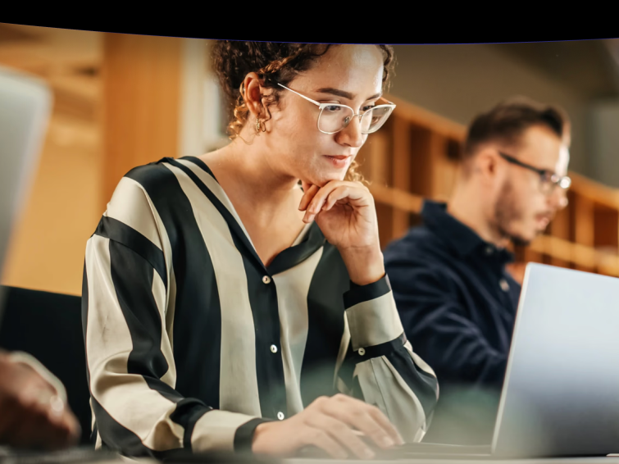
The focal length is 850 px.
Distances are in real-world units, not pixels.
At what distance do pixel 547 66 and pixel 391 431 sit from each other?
0.93 metres

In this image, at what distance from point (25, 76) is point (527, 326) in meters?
1.04

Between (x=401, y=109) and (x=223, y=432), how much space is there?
2.62 ft

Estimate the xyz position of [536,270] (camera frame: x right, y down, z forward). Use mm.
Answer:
(330, 56, 1217)

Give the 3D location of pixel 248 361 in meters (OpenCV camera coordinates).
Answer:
(-0.10, 0.22, 1.45)

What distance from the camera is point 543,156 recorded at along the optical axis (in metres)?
1.84

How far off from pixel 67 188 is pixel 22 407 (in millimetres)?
414

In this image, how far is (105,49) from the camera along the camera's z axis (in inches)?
69.8

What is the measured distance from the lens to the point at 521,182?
6.14ft

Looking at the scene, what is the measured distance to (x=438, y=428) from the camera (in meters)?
1.58

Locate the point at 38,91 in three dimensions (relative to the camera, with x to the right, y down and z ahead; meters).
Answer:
(-0.25, -0.13, 0.83)

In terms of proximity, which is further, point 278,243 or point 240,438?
point 278,243

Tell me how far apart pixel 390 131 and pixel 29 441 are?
0.90 m

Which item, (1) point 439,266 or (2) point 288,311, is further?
(1) point 439,266

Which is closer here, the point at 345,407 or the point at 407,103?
the point at 345,407

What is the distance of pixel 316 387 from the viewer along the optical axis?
4.89 ft

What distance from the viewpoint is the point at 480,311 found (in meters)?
1.76

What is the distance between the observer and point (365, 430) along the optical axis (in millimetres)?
1254

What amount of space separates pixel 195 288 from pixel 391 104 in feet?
1.77

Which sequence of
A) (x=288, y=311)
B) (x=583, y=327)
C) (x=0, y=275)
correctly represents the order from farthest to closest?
(x=288, y=311) > (x=583, y=327) > (x=0, y=275)

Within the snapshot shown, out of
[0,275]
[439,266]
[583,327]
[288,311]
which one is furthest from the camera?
[439,266]

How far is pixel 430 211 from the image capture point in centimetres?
188

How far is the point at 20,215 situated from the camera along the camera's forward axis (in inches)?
62.0
